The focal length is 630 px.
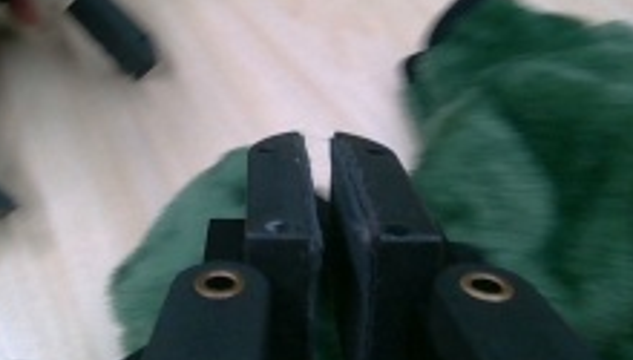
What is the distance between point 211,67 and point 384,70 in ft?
0.240

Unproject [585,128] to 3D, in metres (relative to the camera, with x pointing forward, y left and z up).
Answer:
(0.172, -0.070, 0.014)

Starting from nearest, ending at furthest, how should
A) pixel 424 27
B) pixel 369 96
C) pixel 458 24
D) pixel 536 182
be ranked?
pixel 536 182 < pixel 458 24 < pixel 369 96 < pixel 424 27

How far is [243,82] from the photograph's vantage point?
0.850 feet

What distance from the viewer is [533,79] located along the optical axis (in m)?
0.182

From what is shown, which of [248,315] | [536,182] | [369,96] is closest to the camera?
[248,315]

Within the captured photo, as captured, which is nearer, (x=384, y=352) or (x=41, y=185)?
(x=384, y=352)

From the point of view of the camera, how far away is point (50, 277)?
20.3 cm

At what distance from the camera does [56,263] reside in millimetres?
207

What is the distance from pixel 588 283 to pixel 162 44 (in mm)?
194

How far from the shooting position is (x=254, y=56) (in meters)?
0.269

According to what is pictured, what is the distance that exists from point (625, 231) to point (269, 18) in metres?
0.177

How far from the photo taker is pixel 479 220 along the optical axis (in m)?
0.172

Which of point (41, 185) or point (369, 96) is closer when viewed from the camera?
point (41, 185)

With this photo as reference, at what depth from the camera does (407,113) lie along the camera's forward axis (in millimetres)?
249

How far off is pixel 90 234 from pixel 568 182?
0.152 meters

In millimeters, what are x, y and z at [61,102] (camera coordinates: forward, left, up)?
(251, 107, 32)

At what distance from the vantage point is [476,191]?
17.5 centimetres

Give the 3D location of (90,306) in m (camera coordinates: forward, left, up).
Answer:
(0.198, 0.073, -0.041)

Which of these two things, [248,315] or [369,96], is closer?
[248,315]

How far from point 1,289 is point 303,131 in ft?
0.399

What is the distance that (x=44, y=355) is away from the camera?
18.8 cm
